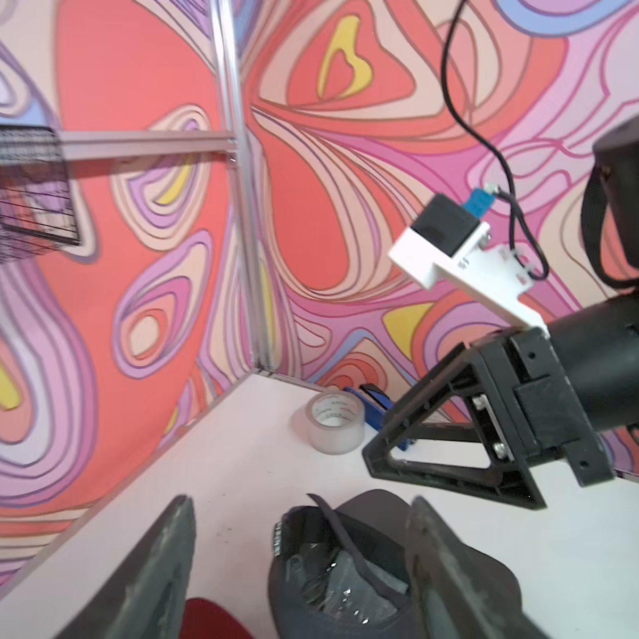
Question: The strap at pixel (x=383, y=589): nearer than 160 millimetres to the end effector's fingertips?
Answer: No

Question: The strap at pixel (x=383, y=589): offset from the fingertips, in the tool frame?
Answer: 75 millimetres right, 240 millimetres down, 108 millimetres forward

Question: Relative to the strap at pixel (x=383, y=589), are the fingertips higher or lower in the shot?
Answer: Higher

